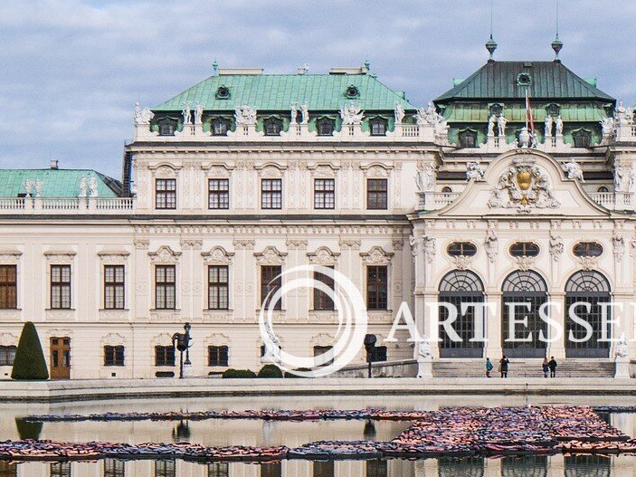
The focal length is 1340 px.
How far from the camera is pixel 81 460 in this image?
93.5 feet

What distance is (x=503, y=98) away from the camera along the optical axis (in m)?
74.5

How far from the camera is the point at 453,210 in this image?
223 feet

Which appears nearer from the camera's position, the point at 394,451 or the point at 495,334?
the point at 394,451

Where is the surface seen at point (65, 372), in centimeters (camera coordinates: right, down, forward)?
(-1338, 720, 7315)

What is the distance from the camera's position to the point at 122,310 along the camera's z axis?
73.4m

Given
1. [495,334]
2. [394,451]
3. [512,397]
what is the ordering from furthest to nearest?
[495,334]
[512,397]
[394,451]

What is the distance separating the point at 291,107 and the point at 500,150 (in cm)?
1153

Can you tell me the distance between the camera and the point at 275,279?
72.0 meters

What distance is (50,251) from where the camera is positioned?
74291 millimetres

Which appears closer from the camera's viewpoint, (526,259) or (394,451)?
(394,451)

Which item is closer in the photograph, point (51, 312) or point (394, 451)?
point (394, 451)

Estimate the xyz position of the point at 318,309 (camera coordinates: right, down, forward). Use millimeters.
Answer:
(19, 3761, 71524)

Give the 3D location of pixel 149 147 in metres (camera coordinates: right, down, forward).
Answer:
(-8.79, -4.78, 72.65)

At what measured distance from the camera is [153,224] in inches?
2882

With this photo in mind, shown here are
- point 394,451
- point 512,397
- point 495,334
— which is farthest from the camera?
point 495,334

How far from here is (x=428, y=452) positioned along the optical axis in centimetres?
2857

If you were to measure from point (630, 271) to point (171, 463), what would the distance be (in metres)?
43.7

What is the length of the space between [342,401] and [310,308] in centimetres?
2165

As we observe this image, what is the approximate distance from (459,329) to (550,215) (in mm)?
7454

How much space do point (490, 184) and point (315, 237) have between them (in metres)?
10.2

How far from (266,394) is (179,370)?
14.2 meters

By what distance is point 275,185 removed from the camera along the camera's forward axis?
7270cm
